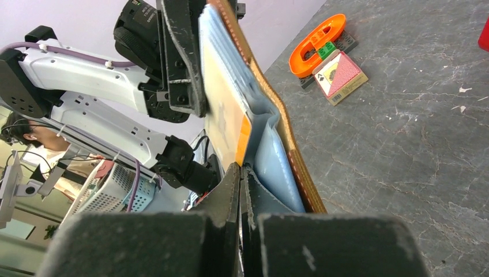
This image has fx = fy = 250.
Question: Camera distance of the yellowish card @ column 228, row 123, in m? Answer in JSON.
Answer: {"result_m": 0.131}

